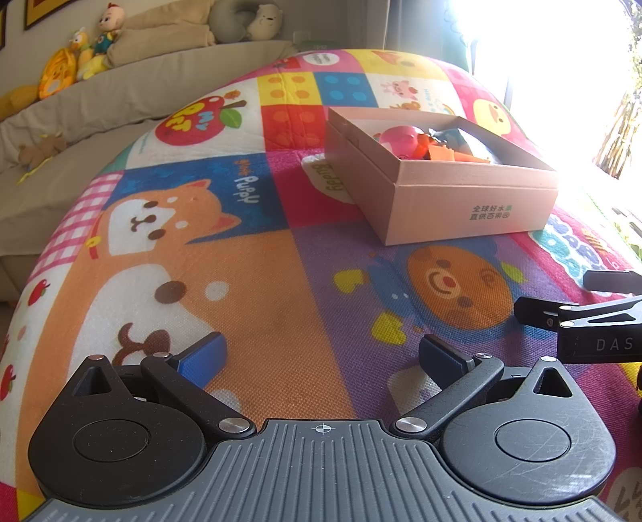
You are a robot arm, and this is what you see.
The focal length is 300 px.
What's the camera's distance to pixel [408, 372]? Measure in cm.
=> 14.3 centimetres
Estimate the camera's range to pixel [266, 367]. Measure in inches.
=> 5.7 inches
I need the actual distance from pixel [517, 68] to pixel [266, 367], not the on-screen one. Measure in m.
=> 3.109 metres
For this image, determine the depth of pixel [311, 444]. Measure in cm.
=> 5.6 centimetres
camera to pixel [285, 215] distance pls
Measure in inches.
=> 10.1 inches
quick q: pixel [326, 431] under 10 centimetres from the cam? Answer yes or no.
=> yes
